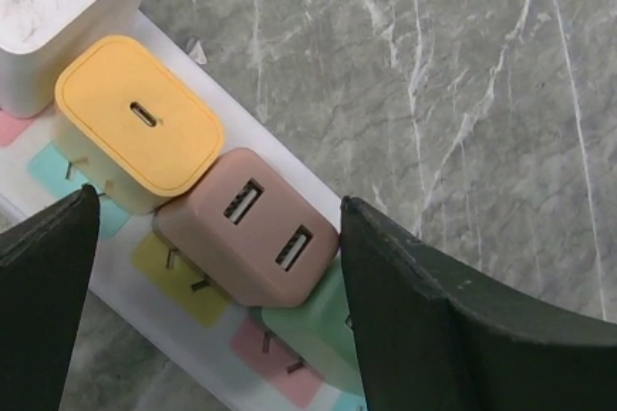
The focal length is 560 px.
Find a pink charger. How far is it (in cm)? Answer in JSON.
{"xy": [243, 225], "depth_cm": 14.0}
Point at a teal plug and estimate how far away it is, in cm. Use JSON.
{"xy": [316, 329], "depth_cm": 14.2}
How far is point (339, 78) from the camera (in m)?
0.250
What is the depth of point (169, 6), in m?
0.230
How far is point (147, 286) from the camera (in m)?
0.172
